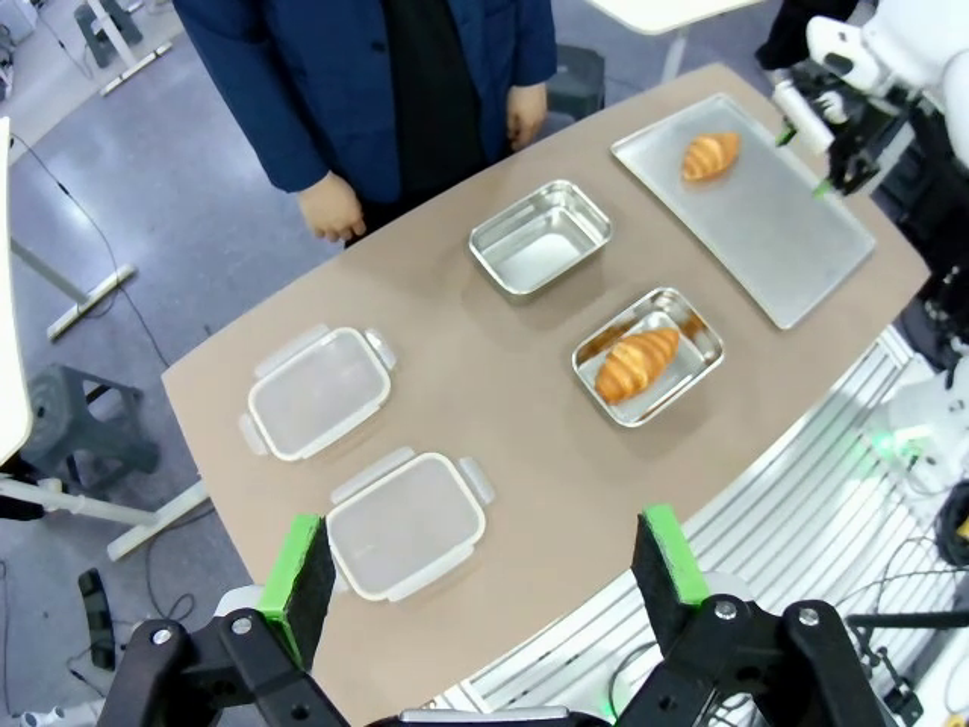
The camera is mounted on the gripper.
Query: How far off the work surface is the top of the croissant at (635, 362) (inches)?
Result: 2.0
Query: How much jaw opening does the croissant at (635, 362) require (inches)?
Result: 2.7
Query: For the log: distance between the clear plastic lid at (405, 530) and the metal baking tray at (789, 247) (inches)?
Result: 28.5
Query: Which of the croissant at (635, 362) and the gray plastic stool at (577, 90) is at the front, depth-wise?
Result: croissant
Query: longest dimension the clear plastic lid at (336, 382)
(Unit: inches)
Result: 7.6
